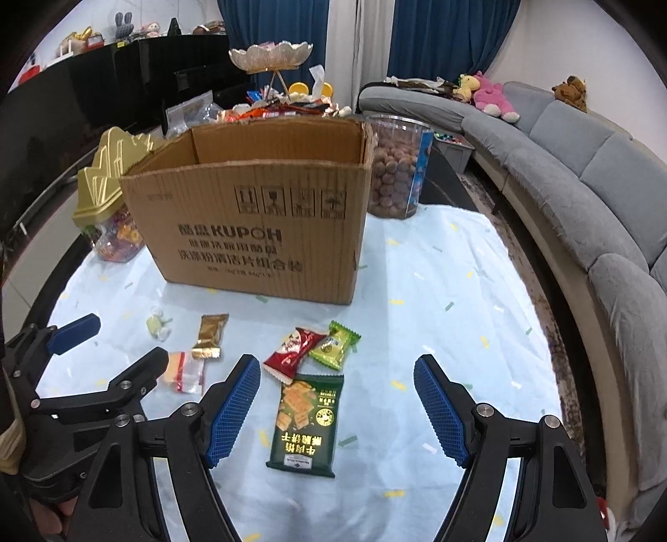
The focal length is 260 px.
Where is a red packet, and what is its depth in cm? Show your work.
Location: (290, 355)
Edges: (274, 375), (310, 330)
Size in the image = √((310 - 274)² + (375 - 330)²) = 58 px
True size ≈ 5.0 cm
Distance = focal length · true size / size in the image = 260 · 5.0 / 58 = 22.4 cm
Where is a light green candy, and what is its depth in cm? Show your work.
Location: (336, 346)
Edges: (323, 365), (346, 327)
Size in the image = √((346 - 323)² + (365 - 327)²) = 44 px
True size ≈ 4.1 cm
Distance = focal length · true size / size in the image = 260 · 4.1 / 44 = 24.2 cm
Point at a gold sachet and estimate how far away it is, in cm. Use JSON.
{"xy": [211, 336], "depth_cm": 22.1}
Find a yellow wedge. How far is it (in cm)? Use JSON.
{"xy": [186, 371], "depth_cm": 20.0}
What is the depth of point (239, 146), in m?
0.273
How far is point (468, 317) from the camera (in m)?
0.259
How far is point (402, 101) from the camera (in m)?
1.379
